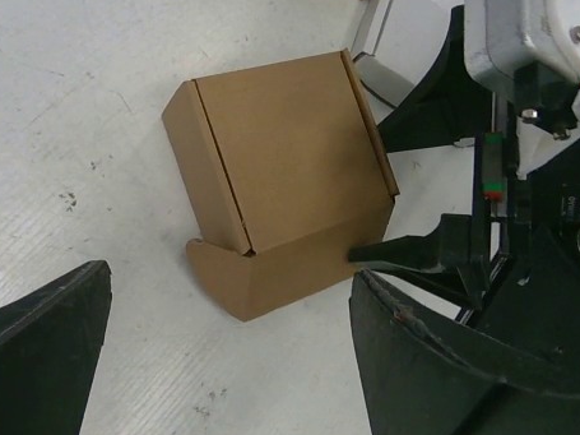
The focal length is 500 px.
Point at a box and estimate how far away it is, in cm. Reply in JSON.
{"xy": [282, 160], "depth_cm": 28.8}
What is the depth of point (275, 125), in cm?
29.0
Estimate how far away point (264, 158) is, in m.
0.28
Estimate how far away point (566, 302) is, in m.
0.45
